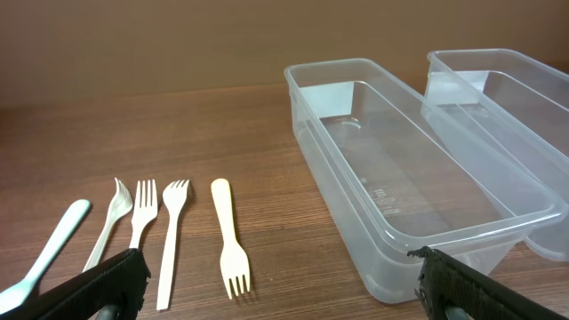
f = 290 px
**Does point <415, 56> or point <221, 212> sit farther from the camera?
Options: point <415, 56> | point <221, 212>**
point <415, 56>

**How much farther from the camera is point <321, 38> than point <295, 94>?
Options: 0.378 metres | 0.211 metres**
0.211 metres

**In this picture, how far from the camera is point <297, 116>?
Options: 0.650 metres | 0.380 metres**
0.380 metres

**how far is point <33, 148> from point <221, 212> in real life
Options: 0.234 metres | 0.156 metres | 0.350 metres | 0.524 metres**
0.350 metres

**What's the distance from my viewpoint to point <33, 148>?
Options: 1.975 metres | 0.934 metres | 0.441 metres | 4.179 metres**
0.441 metres

